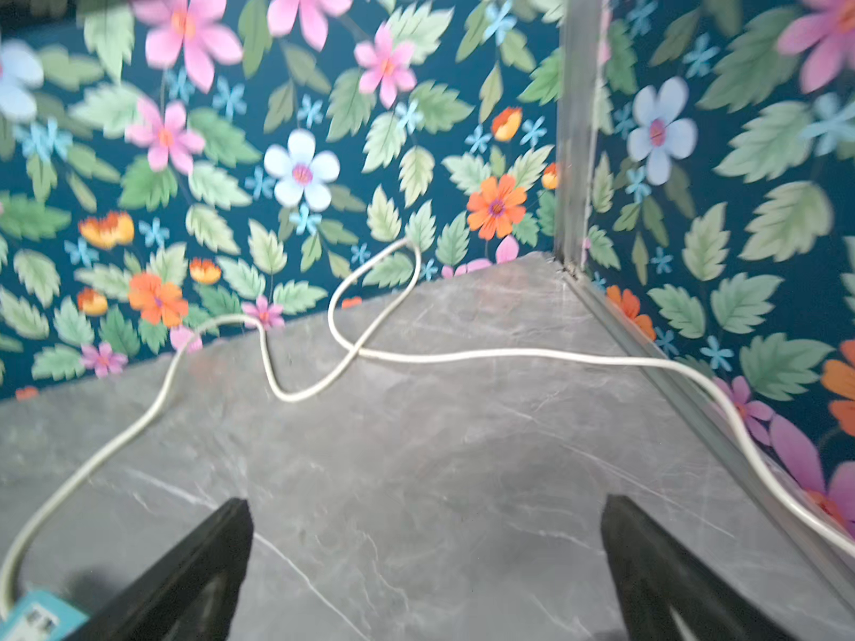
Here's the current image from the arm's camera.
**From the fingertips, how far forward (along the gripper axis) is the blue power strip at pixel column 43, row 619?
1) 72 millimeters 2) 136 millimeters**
1

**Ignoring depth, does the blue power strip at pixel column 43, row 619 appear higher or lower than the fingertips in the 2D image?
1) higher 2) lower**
2

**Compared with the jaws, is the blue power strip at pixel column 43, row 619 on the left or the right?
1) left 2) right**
1

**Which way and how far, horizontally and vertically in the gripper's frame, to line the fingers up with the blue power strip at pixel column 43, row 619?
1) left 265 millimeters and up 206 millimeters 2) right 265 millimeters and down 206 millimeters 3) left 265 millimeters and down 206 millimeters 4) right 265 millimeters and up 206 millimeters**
3

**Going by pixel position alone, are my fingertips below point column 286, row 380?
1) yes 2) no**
1

